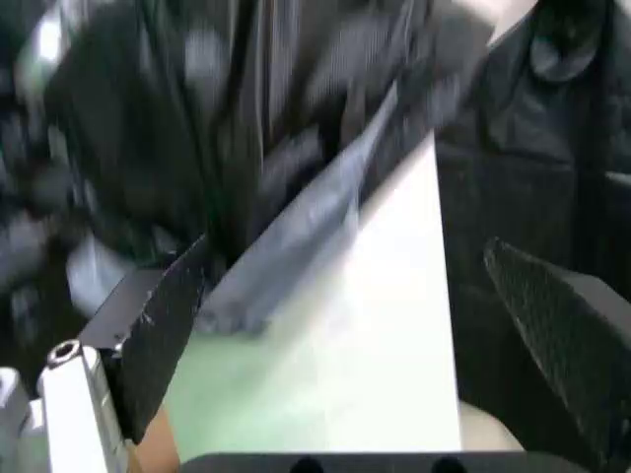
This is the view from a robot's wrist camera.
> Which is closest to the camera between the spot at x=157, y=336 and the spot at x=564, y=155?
spot at x=157, y=336
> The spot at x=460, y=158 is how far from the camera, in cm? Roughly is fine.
37
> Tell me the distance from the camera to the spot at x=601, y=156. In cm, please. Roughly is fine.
29
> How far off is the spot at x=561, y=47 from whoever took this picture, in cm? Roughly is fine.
32
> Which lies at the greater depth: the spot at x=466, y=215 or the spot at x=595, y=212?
spot at x=466, y=215
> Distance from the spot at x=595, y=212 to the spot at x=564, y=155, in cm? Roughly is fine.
5
